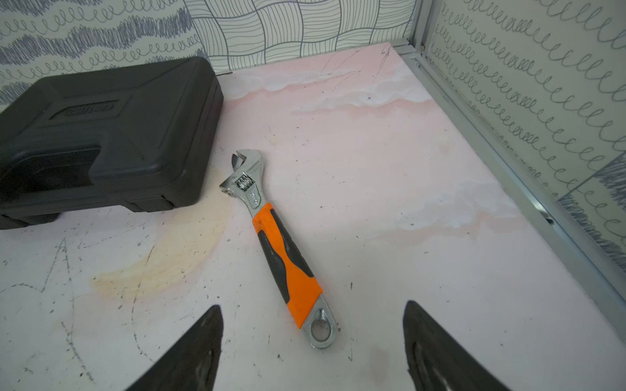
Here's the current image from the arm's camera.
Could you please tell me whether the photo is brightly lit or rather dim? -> The photo is rather dim, with soft and muted lighting.
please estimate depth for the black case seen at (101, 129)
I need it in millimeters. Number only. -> 212
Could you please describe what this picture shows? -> An adjustable wrench lies on a pale surface with pinkish patches beside a black plastic case, with patterned panels behind and to the right, and dark gripper fingers at the bottom edge.
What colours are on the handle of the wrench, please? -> The wrench's handle is orange and black.
